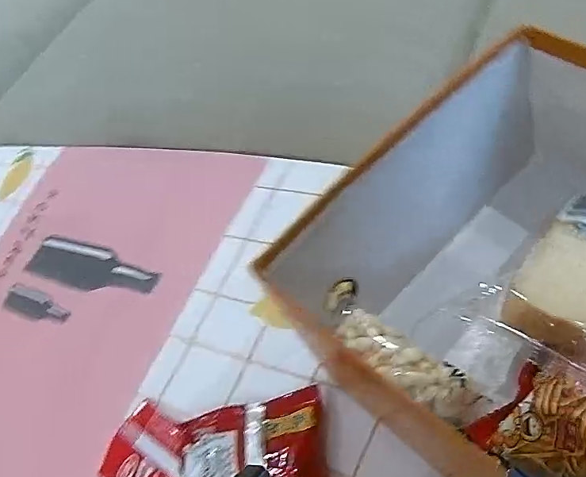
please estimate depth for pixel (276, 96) About 53 cm from the camera.
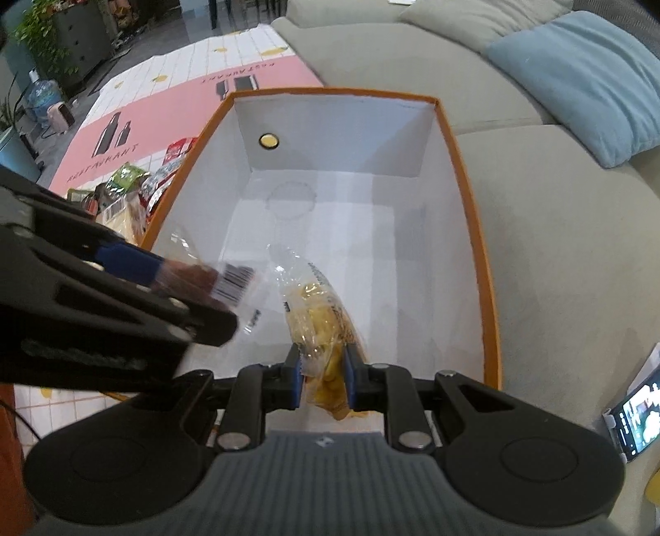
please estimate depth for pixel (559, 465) About 4 cm from the camera.
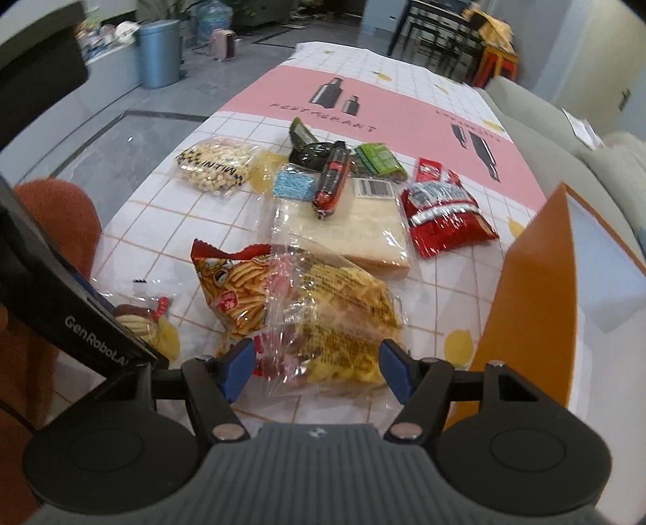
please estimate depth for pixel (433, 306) About 25 cm from the camera.
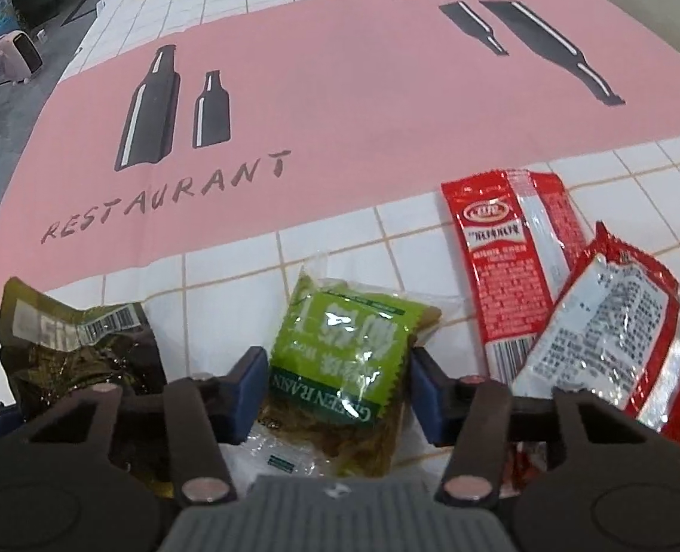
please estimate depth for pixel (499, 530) About 5 cm from the camera.
